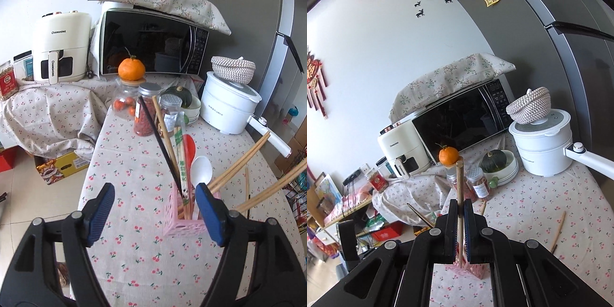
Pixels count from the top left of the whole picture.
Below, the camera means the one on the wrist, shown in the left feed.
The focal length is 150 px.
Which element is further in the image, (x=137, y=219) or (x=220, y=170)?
(x=220, y=170)

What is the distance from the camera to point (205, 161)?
0.19 meters

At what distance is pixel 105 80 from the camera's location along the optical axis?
1.585 feet

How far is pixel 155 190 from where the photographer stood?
30.8 cm

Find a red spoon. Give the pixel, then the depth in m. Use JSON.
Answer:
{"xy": [189, 147], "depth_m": 0.189}

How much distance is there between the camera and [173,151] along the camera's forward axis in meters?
0.18

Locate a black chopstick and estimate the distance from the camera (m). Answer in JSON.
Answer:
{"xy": [163, 148], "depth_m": 0.174}

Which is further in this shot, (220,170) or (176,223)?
(220,170)

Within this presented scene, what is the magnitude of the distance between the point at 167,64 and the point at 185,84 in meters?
0.19

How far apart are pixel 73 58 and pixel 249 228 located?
0.60 metres

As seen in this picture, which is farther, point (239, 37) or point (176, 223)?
point (239, 37)

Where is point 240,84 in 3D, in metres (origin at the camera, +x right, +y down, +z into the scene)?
(0.325, -0.257, 0.426)

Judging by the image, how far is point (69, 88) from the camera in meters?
0.42

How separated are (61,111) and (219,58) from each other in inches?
23.68

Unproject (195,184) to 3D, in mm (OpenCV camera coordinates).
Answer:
(64, 47, 213)

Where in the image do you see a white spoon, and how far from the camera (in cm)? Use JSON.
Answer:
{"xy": [201, 169], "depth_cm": 20.1}

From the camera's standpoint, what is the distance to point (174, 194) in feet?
0.65

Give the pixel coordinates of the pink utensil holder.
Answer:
[183, 218]

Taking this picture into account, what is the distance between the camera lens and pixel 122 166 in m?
0.34

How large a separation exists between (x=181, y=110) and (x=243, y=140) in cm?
28.9

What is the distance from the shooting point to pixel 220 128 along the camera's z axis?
19.19 inches
